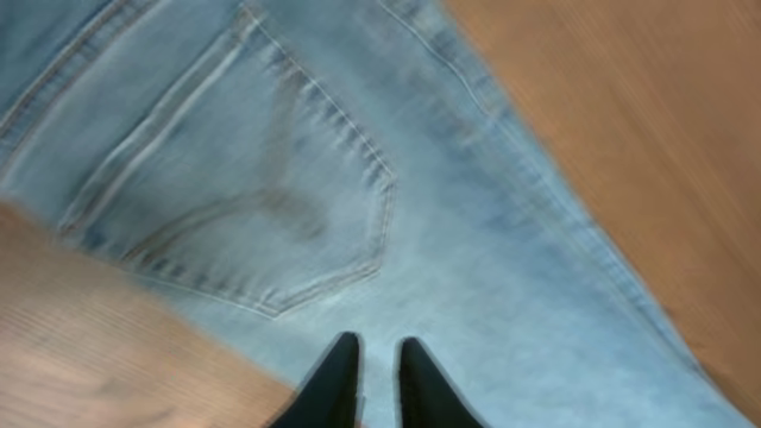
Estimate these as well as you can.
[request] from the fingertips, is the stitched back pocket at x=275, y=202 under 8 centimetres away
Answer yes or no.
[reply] no
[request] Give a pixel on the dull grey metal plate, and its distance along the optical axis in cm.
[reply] I don't see any dull grey metal plate in this image.
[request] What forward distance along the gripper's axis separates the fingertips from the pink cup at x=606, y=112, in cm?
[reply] I can't tell, because I don't see any pink cup.
